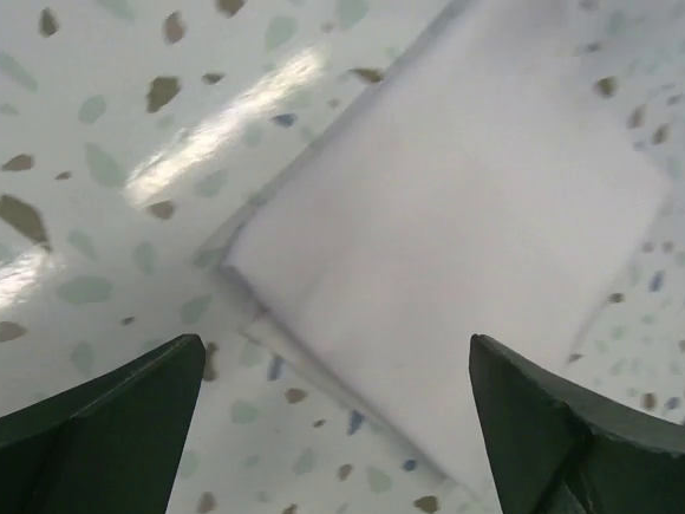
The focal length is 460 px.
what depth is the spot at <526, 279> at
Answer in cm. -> 30 cm
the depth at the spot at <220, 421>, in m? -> 0.22 m
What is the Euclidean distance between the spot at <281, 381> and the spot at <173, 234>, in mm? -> 90 mm
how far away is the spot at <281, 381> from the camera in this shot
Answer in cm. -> 24 cm
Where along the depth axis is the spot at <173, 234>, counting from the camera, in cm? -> 21 cm
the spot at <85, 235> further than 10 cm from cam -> yes
